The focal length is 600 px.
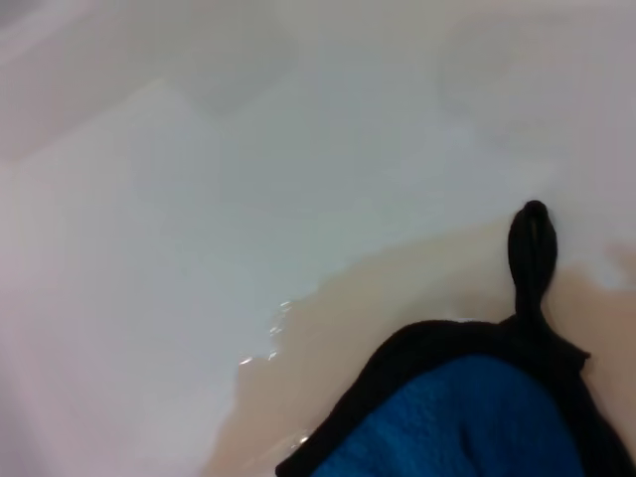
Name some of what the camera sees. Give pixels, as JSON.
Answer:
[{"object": "rag", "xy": [467, 422]}]

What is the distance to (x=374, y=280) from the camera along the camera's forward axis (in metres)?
0.234

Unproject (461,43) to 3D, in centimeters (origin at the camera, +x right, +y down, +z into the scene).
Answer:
(5.4, -7.8, 24.1)

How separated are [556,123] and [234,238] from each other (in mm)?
135

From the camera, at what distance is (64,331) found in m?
0.273

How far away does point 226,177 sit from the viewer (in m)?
0.264

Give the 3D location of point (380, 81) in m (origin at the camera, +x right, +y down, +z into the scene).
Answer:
(0.023, -0.065, 0.248)

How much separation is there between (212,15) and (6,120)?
12.3 cm

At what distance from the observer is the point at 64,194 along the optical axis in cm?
29.3

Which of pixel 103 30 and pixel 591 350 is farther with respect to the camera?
pixel 103 30

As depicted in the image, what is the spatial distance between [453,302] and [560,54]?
0.104m

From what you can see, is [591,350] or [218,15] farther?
[218,15]

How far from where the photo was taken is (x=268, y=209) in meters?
0.254

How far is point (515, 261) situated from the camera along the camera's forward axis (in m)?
0.217

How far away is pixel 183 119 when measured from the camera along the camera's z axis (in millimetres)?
279

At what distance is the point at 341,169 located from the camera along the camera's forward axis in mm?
244
